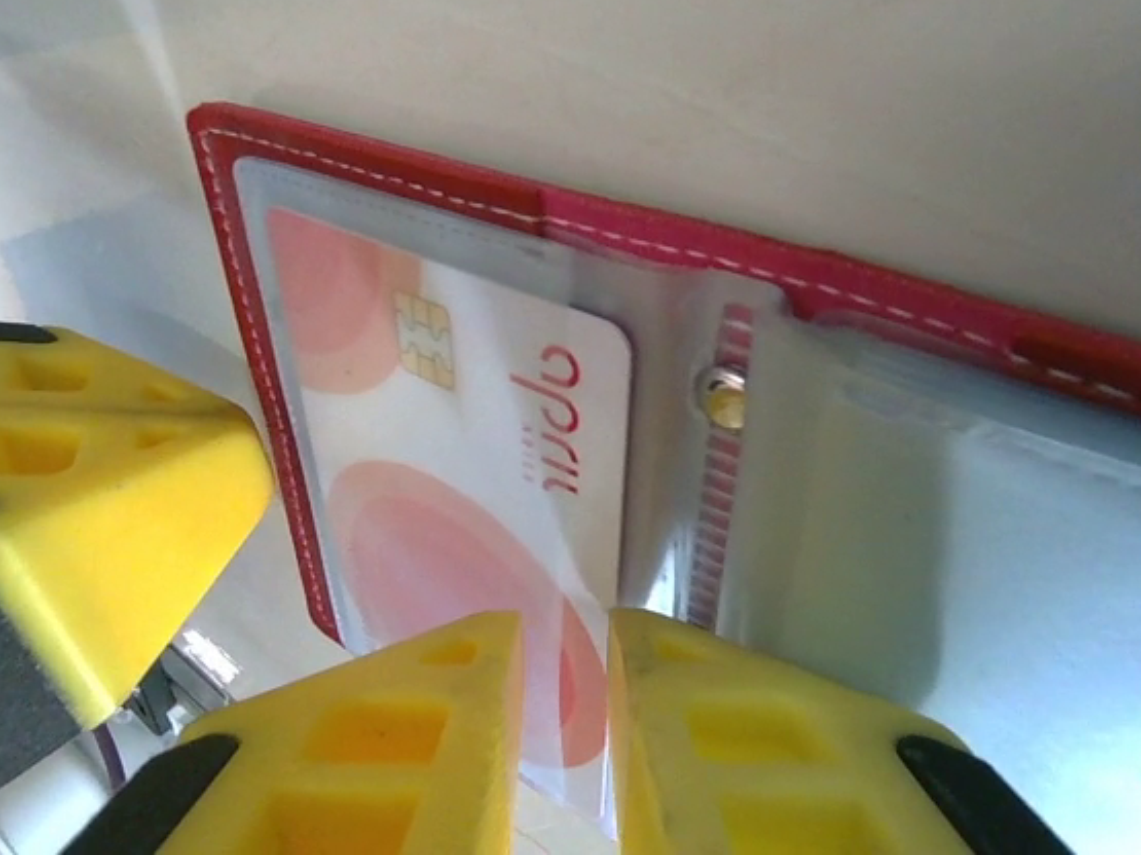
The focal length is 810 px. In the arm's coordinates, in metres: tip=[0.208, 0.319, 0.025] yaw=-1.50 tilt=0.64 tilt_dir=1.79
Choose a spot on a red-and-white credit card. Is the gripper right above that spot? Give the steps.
Red-and-white credit card: at (457, 486)
Where the gripper would land: (591, 623)
Error right in the image ≈ -0.020 m
Error up in the image ≈ 0.011 m
Image right, in the arm's axes = (cos(yaw), sin(yaw)) = (cos(-1.50), sin(-1.50)) = (0.071, -0.997)
Image up, in the arm's axes = (-sin(yaw), cos(yaw)) = (0.997, 0.071)
Move = error right · image right + error up · image up = -0.020 · (0.071, -0.997) + 0.011 · (0.997, 0.071) = (0.010, 0.021) m
Target = tip + move = (0.208, 0.319) + (0.010, 0.021) = (0.218, 0.340) m
Distance to move = √(0.010² + 0.021²) = 0.023 m
Lined up (within 0.02 m)? 0.023 ≥ 0.02, so no
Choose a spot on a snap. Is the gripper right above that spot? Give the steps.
Snap: at (724, 399)
Where the gripper would land: (591, 623)
Error right in the image ≈ 0.013 m
Error up in the image ≈ 0.036 m
Image right, in the arm's axes = (cos(yaw), sin(yaw)) = (cos(-1.50), sin(-1.50)) = (0.071, -0.997)
Image up, in the arm's axes = (-sin(yaw), cos(yaw)) = (0.997, 0.071)
Move = error right · image right + error up · image up = 0.013 · (0.071, -0.997) + 0.036 · (0.997, 0.071) = (0.037, -0.010) m
Target = tip + move = (0.208, 0.319) + (0.037, -0.010) = (0.245, 0.309) m
Distance to move = √(0.037² + (-0.010)²) = 0.038 m
Lined up (within 0.02 m)? 0.038 ≥ 0.02, so no
